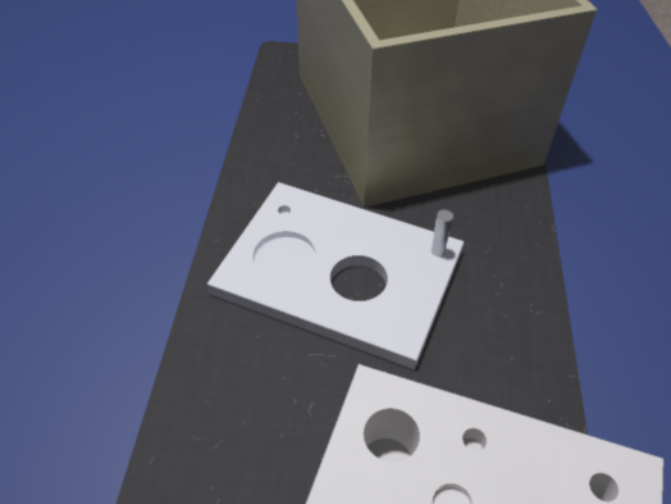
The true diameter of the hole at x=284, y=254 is 4.3 cm.
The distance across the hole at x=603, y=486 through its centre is 1.4 cm.
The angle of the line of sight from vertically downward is 40 degrees.
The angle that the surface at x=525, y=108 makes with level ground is 90 degrees.
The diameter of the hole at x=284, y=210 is 1.0 cm.
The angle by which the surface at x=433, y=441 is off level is 0 degrees.
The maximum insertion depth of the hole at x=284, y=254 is 0.6 cm.
